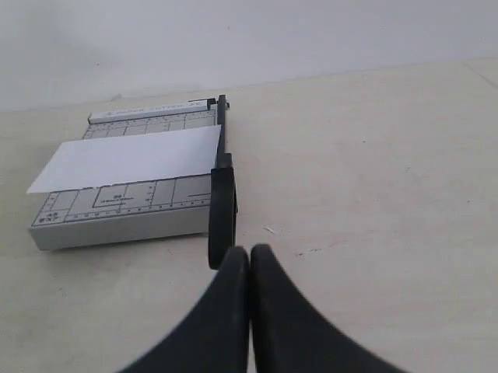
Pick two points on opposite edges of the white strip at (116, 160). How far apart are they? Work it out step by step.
Actual size ≈ 19.8 cm
Edge pixels: (43, 169), (216, 149)
Size in the image = √((216 − 43)² + (169 − 149)²) = 174 px
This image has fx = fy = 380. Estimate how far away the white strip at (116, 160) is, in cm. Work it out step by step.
Depth = focal length × actual size ÷ size in the image = 380 × 19.8 ÷ 174 = 43.2 cm
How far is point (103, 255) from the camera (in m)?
0.370
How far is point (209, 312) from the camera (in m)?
0.080
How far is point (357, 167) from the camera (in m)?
0.452
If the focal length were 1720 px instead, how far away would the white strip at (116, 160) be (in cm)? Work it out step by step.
Depth = focal length × actual size ÷ size in the image = 1720 × 19.8 ÷ 174 = 195.7 cm
